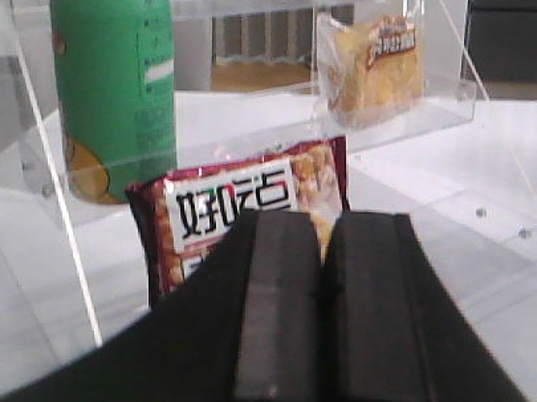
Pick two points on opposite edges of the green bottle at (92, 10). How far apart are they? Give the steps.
Physical span ≈ 6.3 cm
Edges: (51, 14), (170, 5)
Span in the image = √((170 - 51)² + (14 - 5)²) = 119 px
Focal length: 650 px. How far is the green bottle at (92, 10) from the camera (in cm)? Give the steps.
Distance from the camera = focal length × physical span / span in the image = 650 × 6.3 / 119 = 34.4 cm
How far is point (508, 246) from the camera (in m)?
0.545
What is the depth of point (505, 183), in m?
0.672
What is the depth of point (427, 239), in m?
0.554
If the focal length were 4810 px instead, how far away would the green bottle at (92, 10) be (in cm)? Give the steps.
Distance from the camera = focal length × physical span / span in the image = 4810 × 6.3 / 119 = 254.6 cm
